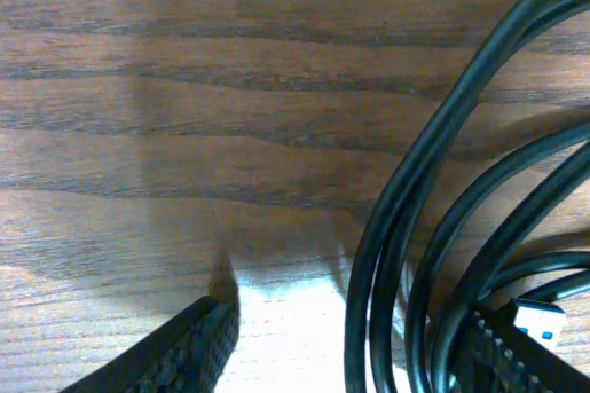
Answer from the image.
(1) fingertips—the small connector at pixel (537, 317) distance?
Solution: 5.0cm
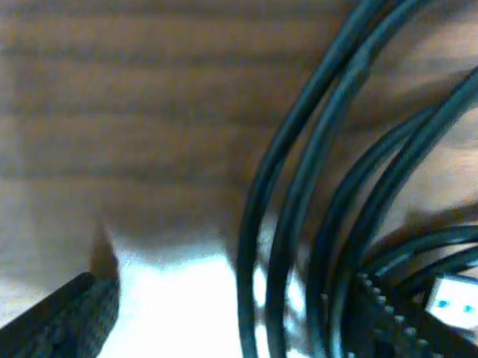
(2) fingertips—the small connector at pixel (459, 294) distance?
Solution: 6.0cm
